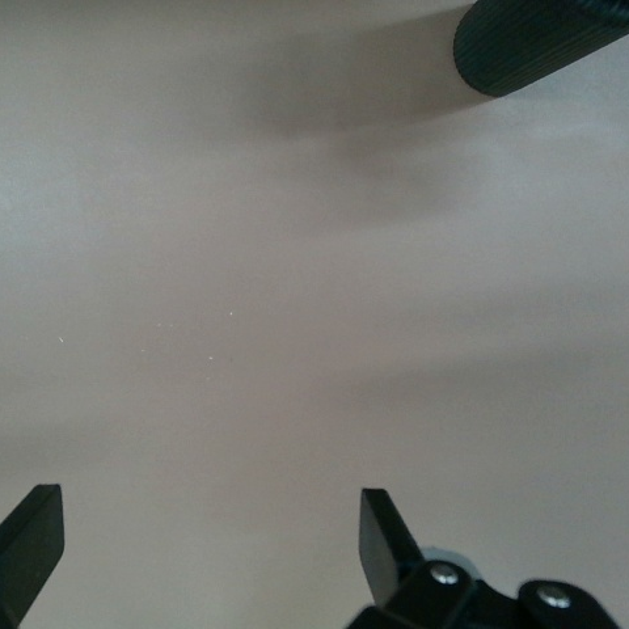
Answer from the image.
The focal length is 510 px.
Left or right: where is the black ribbed cylinder at (513, 42) relative to the jaws? right
In the direction the gripper is pointing, how far off is the black ribbed cylinder at (513, 42), in inches? Round it. Just the number. 11
how far up or down should you move the gripper, in its own frame, to line up on the black ribbed cylinder at (513, 42), in inches? Round it. Just the number. Count down as positive. -10
